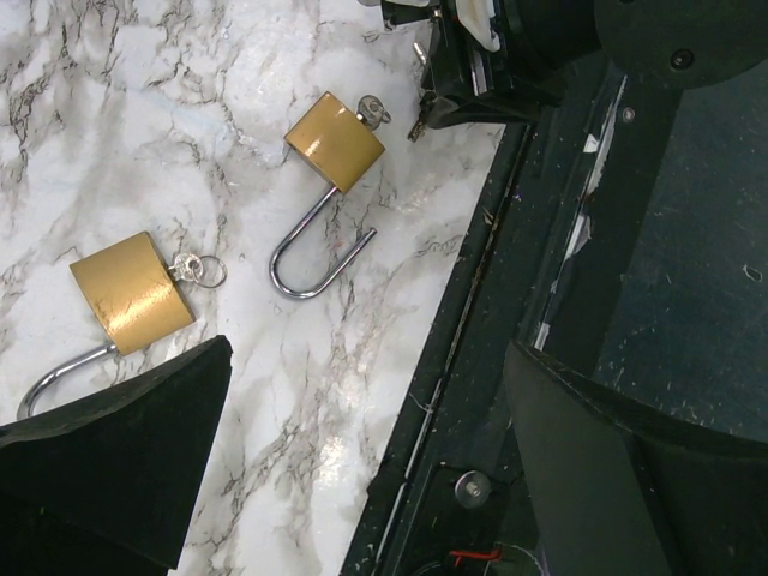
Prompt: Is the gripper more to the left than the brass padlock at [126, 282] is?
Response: No.

